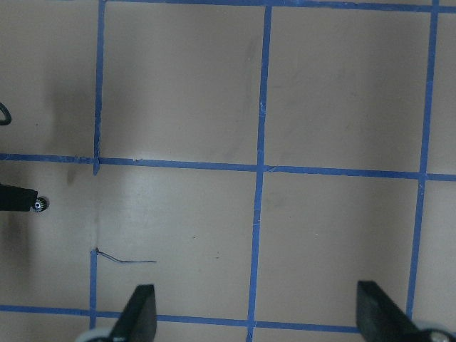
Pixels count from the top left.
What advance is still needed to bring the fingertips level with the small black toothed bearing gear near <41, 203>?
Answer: Something like 0.33 m.
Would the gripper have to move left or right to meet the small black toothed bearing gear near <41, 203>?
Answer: Left, no doubt.
